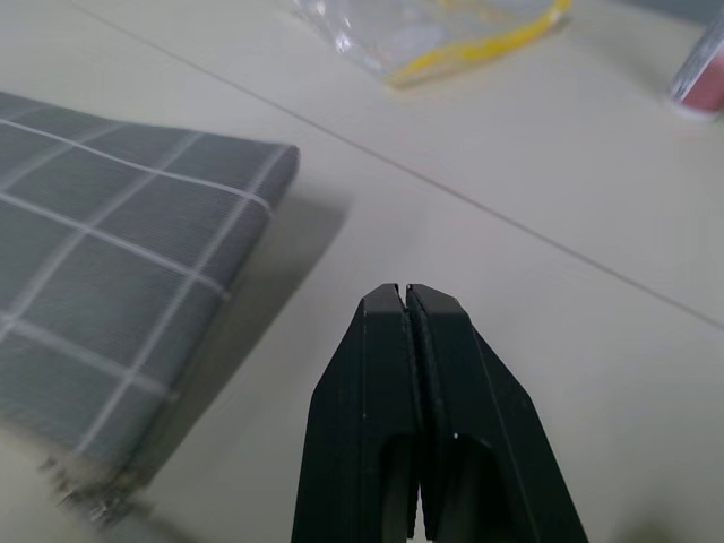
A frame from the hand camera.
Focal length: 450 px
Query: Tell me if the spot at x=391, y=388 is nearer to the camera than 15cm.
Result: Yes
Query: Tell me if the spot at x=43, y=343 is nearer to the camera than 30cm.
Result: Yes
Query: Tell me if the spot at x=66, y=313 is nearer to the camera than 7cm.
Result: No
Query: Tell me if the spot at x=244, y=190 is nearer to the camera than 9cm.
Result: No
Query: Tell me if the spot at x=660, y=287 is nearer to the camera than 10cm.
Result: No
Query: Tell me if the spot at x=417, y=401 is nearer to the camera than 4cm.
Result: No
